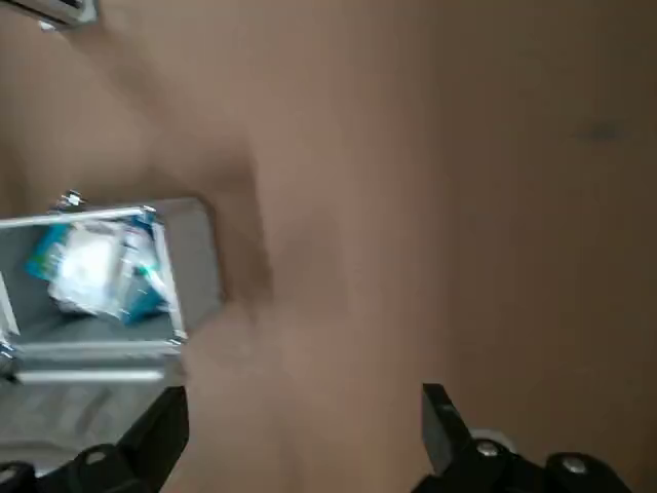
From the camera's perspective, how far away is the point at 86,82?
527 mm

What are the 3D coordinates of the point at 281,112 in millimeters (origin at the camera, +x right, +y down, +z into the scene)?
(-60, -169, 494)

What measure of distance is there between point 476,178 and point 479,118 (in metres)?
0.068

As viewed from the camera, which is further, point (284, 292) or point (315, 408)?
point (315, 408)

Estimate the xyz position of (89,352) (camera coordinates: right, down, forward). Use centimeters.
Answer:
(-29.3, 12.8, 48.1)

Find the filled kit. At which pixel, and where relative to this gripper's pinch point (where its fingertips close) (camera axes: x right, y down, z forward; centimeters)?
(103, 272), offset (-28.6, -2.3, 35.8)

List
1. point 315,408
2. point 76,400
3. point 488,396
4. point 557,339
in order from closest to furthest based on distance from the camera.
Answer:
point 76,400 → point 557,339 → point 488,396 → point 315,408

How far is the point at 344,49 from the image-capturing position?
464mm

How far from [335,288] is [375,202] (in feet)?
0.414

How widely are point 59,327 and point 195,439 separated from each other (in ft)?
0.881

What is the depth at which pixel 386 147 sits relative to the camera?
0.482 m

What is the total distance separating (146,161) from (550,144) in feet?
1.673

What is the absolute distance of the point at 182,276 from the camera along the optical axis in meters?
0.459

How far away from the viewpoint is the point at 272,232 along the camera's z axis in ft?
1.744

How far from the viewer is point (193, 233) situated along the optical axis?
0.490 m

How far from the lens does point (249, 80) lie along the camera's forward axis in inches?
19.32

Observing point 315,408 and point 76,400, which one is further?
point 315,408

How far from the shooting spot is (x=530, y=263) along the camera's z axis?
19.13 inches
